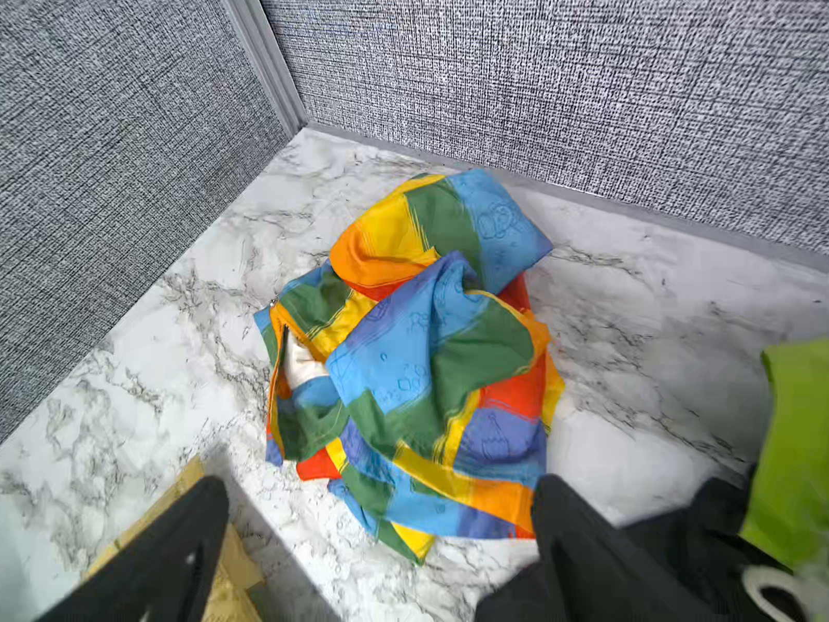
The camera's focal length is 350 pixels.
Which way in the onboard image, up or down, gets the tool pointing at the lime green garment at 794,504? down
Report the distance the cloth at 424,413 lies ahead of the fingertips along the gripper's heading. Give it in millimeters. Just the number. 136
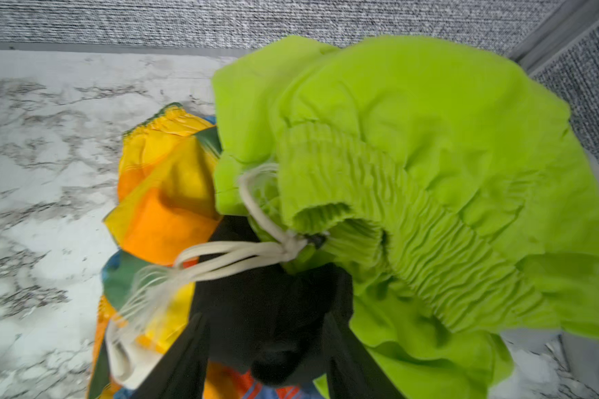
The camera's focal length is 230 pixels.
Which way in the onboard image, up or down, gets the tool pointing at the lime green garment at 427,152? up
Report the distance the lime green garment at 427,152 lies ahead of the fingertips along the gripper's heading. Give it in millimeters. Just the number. 54
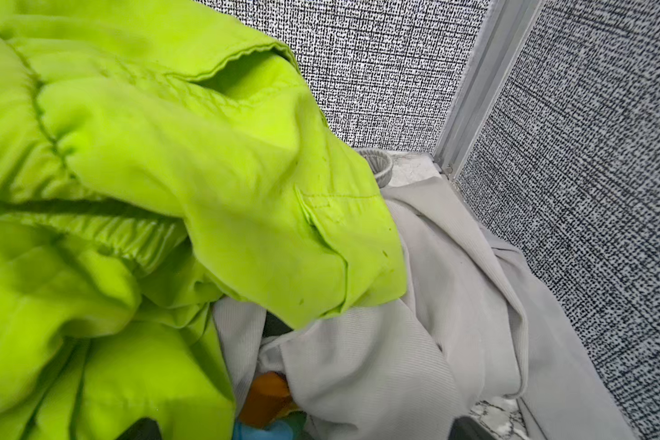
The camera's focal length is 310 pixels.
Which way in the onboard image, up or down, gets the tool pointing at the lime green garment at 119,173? up
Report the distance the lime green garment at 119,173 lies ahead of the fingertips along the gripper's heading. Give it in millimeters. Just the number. 13
